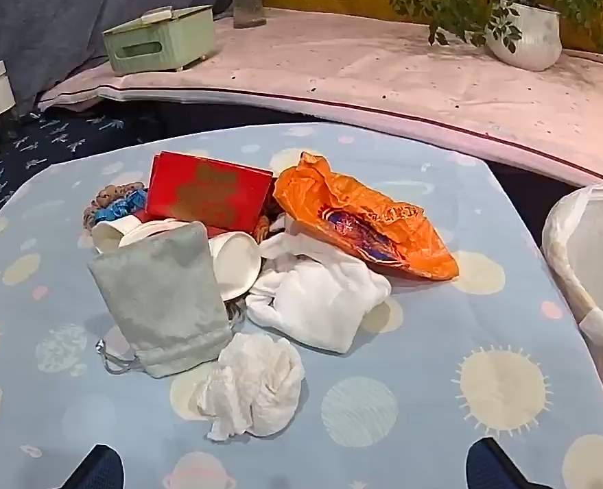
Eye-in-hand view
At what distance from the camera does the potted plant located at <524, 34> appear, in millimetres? 659 millimetres.
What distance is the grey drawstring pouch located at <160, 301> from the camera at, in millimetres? 249 millimetres.
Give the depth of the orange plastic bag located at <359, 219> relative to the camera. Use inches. 12.6 inches.
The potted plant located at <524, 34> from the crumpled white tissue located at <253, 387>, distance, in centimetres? 80.0 centimetres.
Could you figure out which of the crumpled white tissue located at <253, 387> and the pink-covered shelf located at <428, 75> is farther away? The pink-covered shelf.
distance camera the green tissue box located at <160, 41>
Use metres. 0.682 metres.
